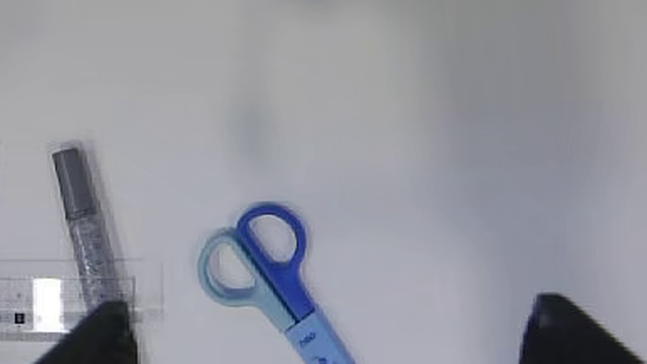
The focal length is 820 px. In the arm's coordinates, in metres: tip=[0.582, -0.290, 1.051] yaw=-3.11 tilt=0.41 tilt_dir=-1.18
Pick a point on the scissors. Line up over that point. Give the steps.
Scissors: at (279, 294)
Spot straight below the gripper: (396, 179)
Gap right in the picture: about -0.054 m
Gap up in the picture: about -0.052 m
Picture right, in the arm's axes = (cos(yaw), sin(yaw)) = (cos(-3.11), sin(-3.11)) = (-1.000, -0.032)
Picture up, in the arm's axes = (-sin(yaw), cos(yaw)) = (0.032, -1.000)
Move = gap right * picture right + gap up * picture up = -0.054 * (-1.000, -0.032) + (-0.052) * (0.032, -1.000) = (0.052, 0.054) m
New position = tip + move = (0.582, -0.290) + (0.052, 0.054) = (0.634, -0.236) m
Distance to move = sqrt(0.052^2 + 0.054^2) = 0.075 m
Lined up already (within 0.02 m)? 0.075 >= 0.02, so no
